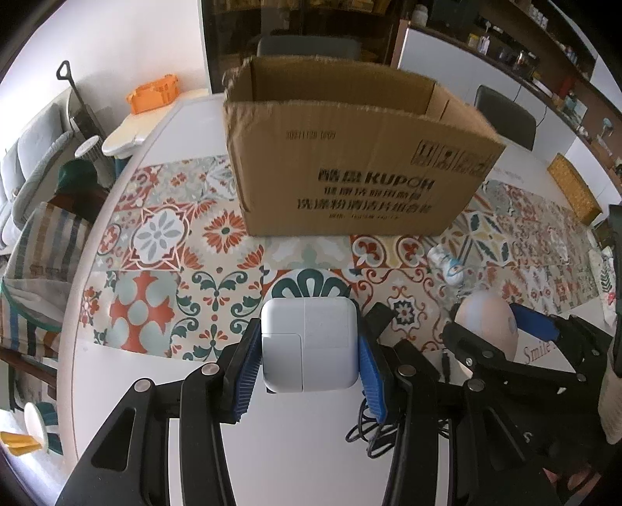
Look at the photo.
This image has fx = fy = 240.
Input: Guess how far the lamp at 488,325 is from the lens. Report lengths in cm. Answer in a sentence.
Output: The z-distance from the camera to the lamp at 488,325 is 12.4 centimeters.
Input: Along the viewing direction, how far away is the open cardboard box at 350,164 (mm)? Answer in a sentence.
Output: The open cardboard box at 350,164 has a depth from the camera of 163 millimeters.
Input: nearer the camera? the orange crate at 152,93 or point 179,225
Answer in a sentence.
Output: Checking the orange crate at 152,93 against point 179,225, the one with less depth is point 179,225.
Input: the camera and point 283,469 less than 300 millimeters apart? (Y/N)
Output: Y
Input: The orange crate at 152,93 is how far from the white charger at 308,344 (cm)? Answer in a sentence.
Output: Taking depth into account, the white charger at 308,344 and the orange crate at 152,93 are 150.1 centimeters apart.
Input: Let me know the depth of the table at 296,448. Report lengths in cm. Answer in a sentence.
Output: The distance from the camera to the table at 296,448 is 15.7 centimeters.
